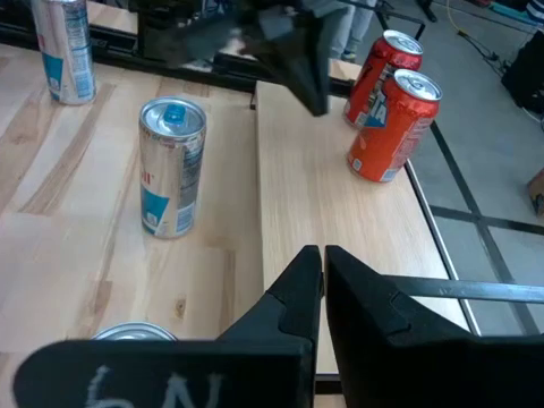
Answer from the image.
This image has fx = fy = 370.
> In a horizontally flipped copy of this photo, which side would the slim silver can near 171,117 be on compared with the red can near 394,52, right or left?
right
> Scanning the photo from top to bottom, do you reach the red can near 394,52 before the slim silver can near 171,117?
yes
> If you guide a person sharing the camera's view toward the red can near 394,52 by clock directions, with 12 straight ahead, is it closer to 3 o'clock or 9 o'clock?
3 o'clock
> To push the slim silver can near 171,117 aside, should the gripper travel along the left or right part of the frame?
left
